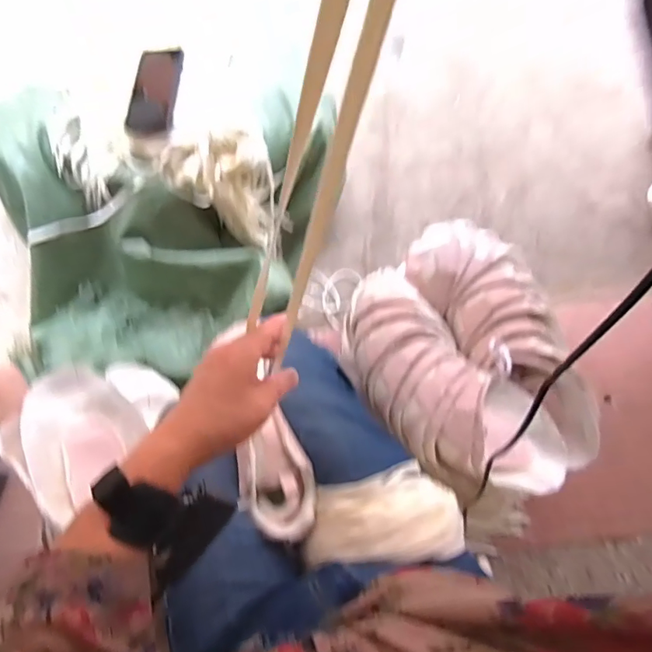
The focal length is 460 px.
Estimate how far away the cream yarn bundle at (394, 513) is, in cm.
51.5
